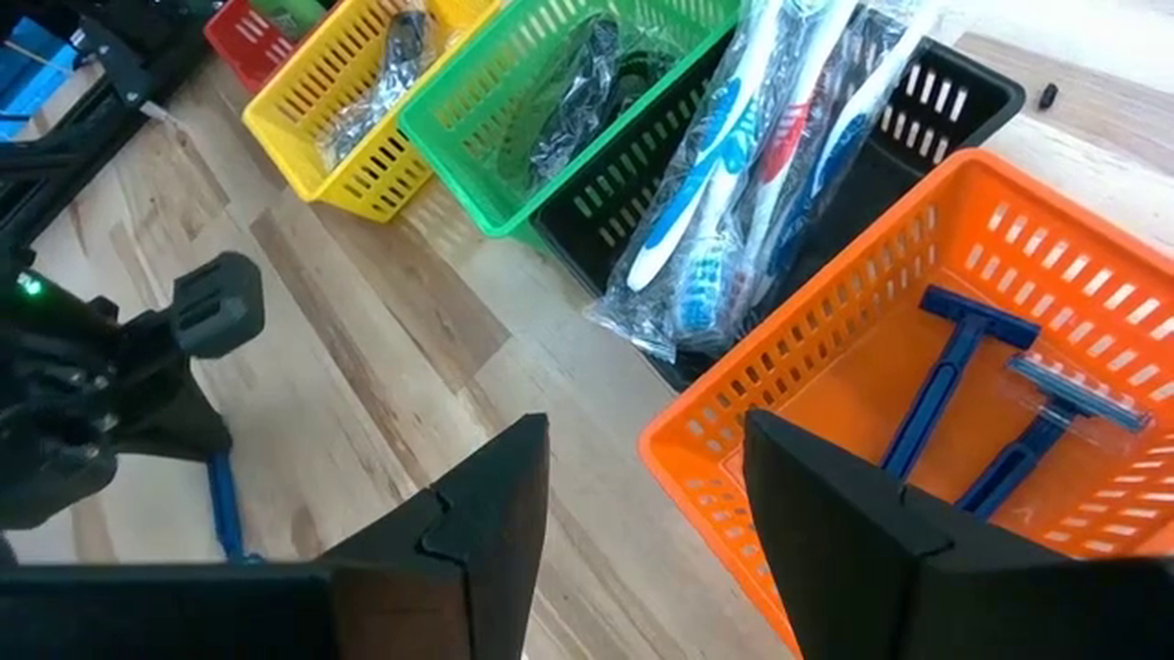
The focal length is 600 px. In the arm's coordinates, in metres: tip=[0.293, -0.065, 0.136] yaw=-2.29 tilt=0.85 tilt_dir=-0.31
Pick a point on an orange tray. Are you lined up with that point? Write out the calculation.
Orange tray: at (984, 237)
Spot straight below the gripper: (782, 511)
Offset right in the picture ≈ 0.085 m
Offset up in the picture ≈ 0.089 m
Picture right, in the arm's axes = (cos(yaw), sin(yaw)) = (cos(-2.29), sin(-2.29)) = (-0.659, -0.752)
Picture up, in the arm's axes = (-sin(yaw), cos(yaw)) = (0.752, -0.659)
Move = offset right * picture right + offset up * picture up = 0.085 * (-0.659, -0.752) + 0.089 * (0.752, -0.659) = (0.011, -0.123) m
Goal = tip + move = (0.293, -0.065) + (0.011, -0.123) = (0.304, -0.188) m
Distance to move = sqrt(0.011^2 + (-0.123)^2) = 0.123 m
Lined up (within 0.02 m)? 0.123 >= 0.02, so no
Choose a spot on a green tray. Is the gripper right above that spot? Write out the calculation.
Green tray: at (459, 112)
Spot straight below the gripper: (782, 511)
Offset right in the picture ≈ -0.140 m
Offset up in the picture ≈ 0.211 m
Picture right, in the arm's axes = (cos(yaw), sin(yaw)) = (cos(-2.29), sin(-2.29)) = (-0.659, -0.752)
Picture up, in the arm's axes = (-sin(yaw), cos(yaw)) = (0.752, -0.659)
Move = offset right * picture right + offset up * picture up = -0.140 * (-0.659, -0.752) + 0.211 * (0.752, -0.659) = (0.251, -0.034) m
Goal = tip + move = (0.293, -0.065) + (0.251, -0.034) = (0.544, -0.099) m
Distance to move = sqrt(0.251^2 + (-0.034)^2) = 0.253 m
Lined up (within 0.02 m)? 0.253 >= 0.02, so no
